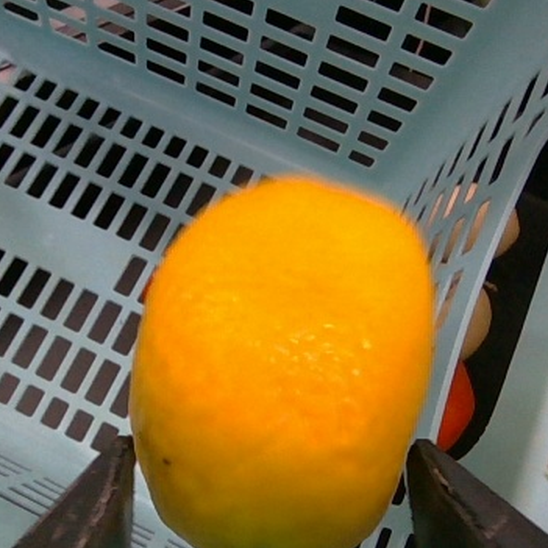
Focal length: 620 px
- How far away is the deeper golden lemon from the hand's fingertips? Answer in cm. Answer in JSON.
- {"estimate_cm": 2.2}
